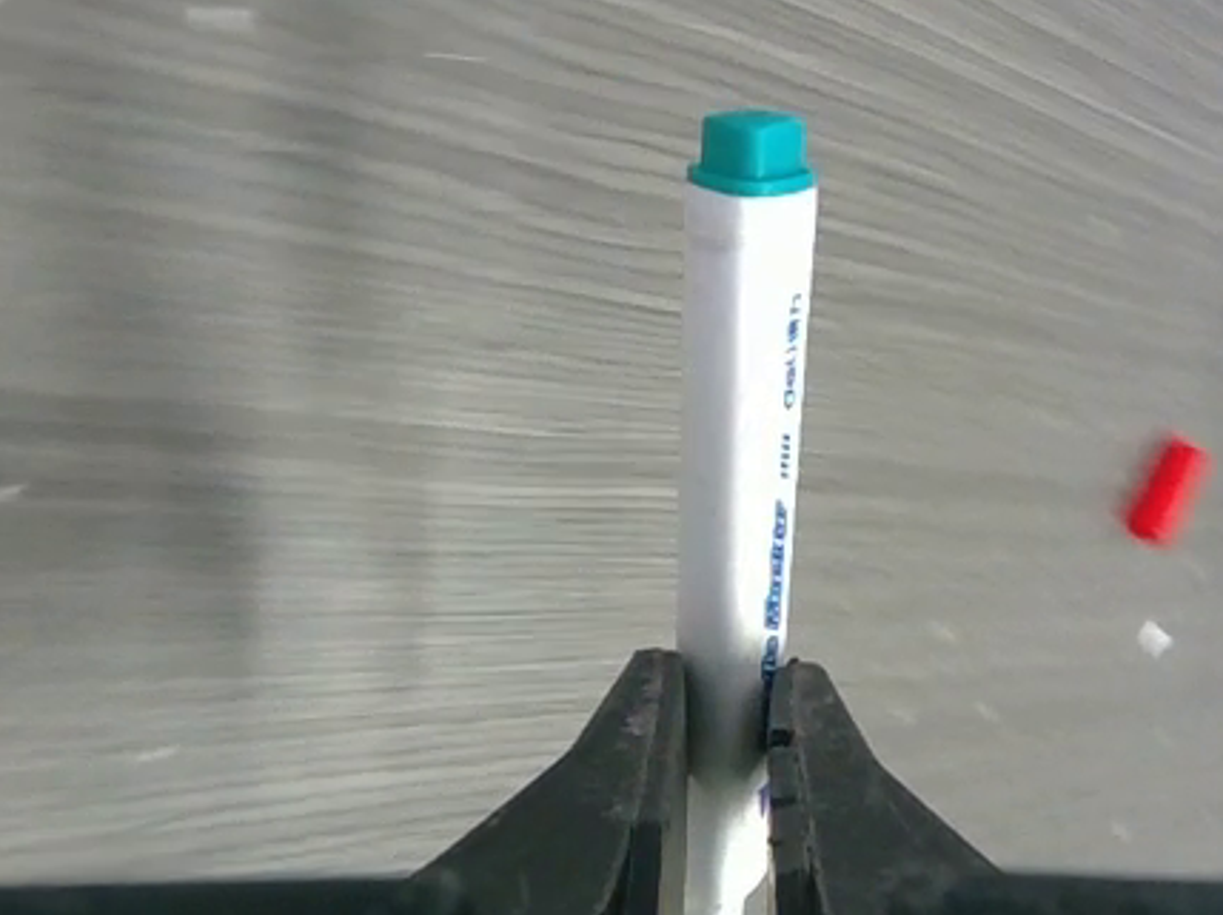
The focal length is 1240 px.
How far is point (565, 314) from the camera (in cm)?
21.6
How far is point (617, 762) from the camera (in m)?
0.103
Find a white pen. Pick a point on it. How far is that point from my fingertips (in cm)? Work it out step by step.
Where the fingertips would meet: at (717, 672), depth ≈ 14.9 cm
White pen: at (751, 181), depth ≈ 11.6 cm
Ahead = object depth − fingertip depth = 11.6 − 14.9 = -3.3 cm
Right of the fingertips ≈ 0.4 cm
Down from the fingertips ≈ -5.0 cm
Distance = √(ahead² + right² + down²) = √((-3.3)² + 0.4² + (-5.0)²) = 6.0 cm
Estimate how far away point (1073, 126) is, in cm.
30.1
